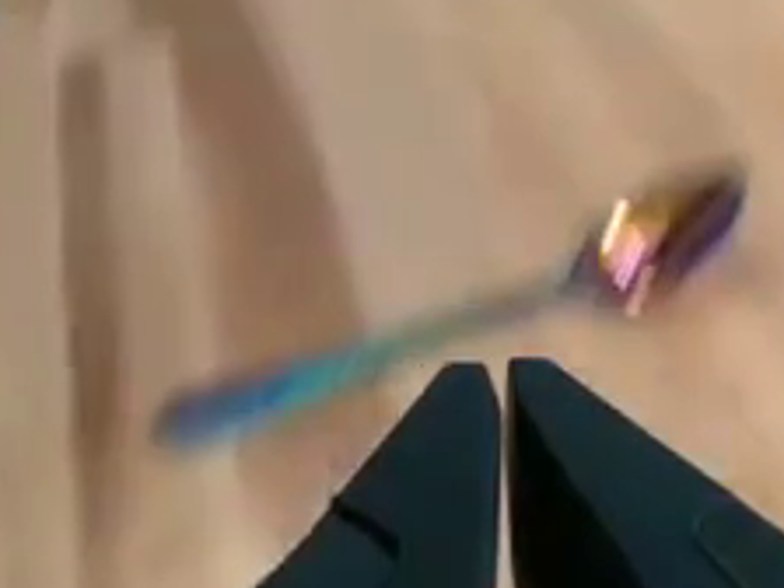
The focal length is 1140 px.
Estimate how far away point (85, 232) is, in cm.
37.1
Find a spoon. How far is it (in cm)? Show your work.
Location: (659, 232)
Edge pixels: (206, 444), (740, 207)
Size in the image = sqrt((740 - 206)^2 + (444 - 207)^2) = 584 px
Actual size: about 16.8 cm
Depth = focal length * actual size / size in the image = 1140 * 16.8 / 584 = 32.8 cm
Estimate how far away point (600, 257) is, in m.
0.339
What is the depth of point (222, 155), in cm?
39.1
